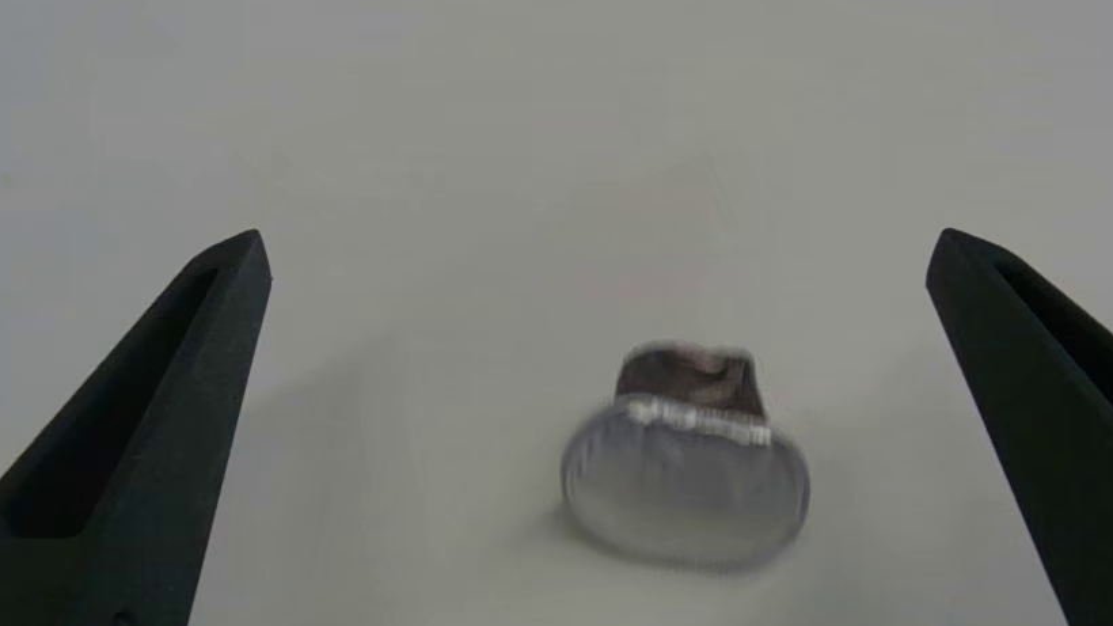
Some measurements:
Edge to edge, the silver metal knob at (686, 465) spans 0.033 m.
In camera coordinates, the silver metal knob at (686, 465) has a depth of 0.125 m.
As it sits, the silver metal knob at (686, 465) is 0.029 m tall.
